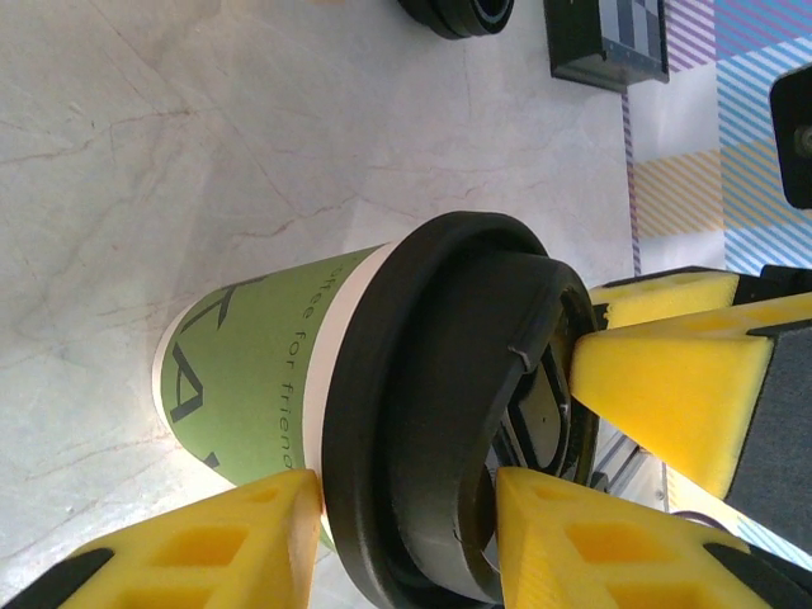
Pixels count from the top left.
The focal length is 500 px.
Input: Which direction, right or left in the image, do you nudge the green paper cup at (254, 368) to move it nearer the black lid at (432, 381)? Return JSON.
Output: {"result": "right"}
Input: Which way does the green paper cup at (254, 368) slide in the picture if it's pulled toward the black lid at (432, 381), right or left? Return JSON.
Output: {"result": "right"}
